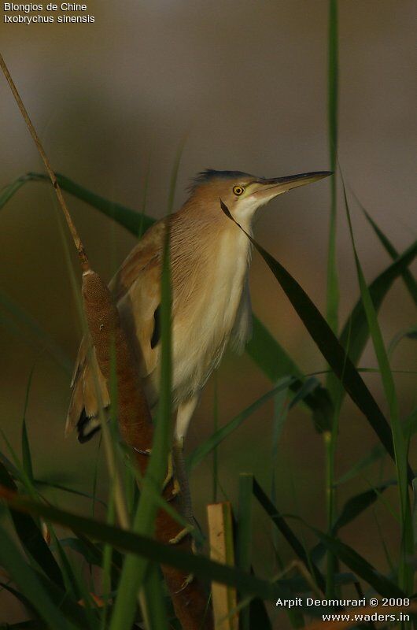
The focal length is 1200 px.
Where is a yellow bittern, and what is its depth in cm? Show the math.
Location: (193, 295)
Edges: (87, 439), (257, 177)
Size in the image = √((257 − 87)² + (439 − 177)²) = 312 px
True size ≈ 22.5 cm
Distance from the camera = focal length × true size ÷ size in the image = 1200 × 22.5 ÷ 312 = 86.5 cm
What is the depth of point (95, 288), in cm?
61.7
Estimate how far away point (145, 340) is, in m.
0.857
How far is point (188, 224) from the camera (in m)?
0.897
